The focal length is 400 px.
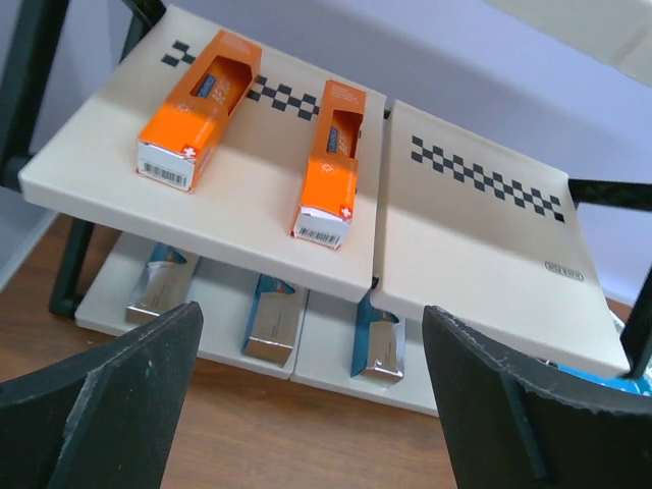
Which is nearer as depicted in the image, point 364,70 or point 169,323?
point 169,323

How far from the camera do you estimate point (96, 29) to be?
487 millimetres

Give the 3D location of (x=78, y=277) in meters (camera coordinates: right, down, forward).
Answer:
(-0.261, 0.031, 0.405)

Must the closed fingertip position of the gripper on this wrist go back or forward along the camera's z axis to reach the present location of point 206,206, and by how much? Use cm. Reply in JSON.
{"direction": "forward", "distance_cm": 11.8}

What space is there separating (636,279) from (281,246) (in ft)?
2.583

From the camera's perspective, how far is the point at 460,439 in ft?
0.347

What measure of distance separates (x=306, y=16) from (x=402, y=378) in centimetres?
44.1

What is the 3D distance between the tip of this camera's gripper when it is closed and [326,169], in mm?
149

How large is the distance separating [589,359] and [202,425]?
0.361m

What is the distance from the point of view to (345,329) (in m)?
0.487

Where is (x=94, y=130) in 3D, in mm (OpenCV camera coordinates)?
(-162, -79, 267)

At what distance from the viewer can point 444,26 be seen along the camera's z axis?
0.468 metres

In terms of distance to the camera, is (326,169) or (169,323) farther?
(326,169)

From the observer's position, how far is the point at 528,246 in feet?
1.220

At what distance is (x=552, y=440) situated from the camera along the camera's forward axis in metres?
0.063

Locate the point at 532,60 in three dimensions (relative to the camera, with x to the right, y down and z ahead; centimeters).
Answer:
(24.5, -23.0, 48.2)

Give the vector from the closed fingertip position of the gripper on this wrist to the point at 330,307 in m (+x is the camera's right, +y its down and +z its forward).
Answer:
(0.006, 0.050, 0.349)

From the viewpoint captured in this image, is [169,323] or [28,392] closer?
[28,392]

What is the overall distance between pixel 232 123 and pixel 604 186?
380mm

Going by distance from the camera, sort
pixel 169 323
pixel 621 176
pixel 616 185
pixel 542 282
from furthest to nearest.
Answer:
pixel 621 176, pixel 616 185, pixel 542 282, pixel 169 323

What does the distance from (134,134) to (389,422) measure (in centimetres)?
40.4

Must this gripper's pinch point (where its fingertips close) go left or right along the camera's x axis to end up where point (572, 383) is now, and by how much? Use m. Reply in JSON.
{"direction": "right", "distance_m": 0.055}

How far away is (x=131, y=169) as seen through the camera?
0.260 m

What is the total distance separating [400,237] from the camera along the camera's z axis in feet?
1.033

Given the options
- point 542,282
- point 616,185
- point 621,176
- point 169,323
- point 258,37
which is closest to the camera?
point 169,323

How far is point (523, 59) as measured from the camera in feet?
1.585

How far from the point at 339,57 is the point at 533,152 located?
1.024ft
